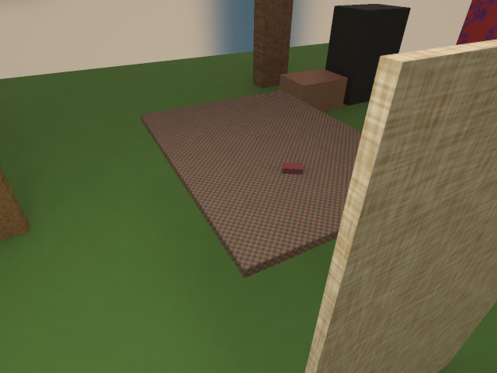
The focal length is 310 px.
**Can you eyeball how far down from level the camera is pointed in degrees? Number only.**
35

